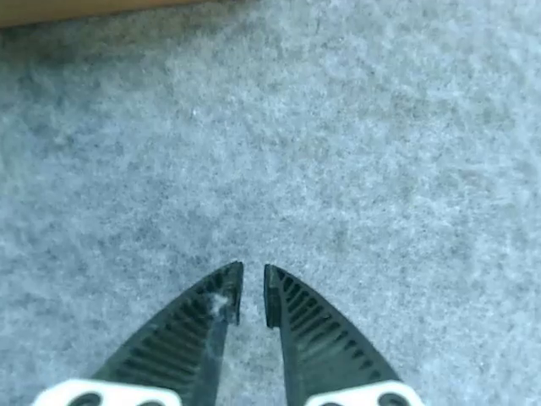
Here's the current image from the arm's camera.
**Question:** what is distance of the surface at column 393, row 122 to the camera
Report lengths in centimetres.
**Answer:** The surface at column 393, row 122 sits about 14.6 cm away.

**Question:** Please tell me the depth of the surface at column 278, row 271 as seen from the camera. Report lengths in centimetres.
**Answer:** It's roughly 11.8 cm from the lens.

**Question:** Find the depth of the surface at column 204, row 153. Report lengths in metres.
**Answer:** I'd estimate 0.139 m.

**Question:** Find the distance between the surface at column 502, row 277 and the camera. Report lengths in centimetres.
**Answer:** 14.1 cm.

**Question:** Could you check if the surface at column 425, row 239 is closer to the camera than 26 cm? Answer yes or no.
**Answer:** yes

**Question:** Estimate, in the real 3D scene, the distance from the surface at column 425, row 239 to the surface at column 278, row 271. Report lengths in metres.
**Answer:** It's about 0.059 m.

